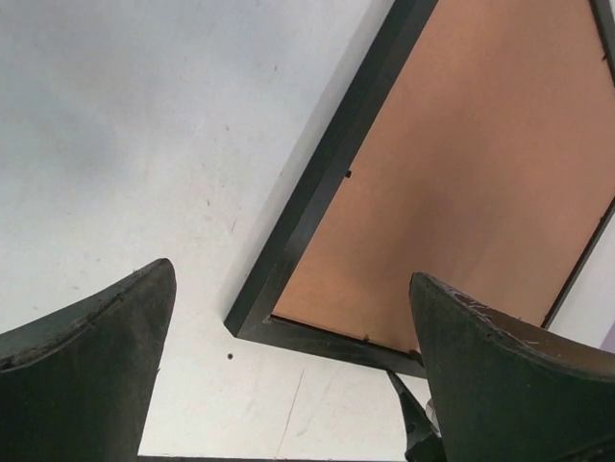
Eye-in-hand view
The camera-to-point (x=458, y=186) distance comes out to 0.309m.
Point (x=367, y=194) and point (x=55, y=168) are 0.167m apart.
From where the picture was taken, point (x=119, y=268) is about 0.184m away.
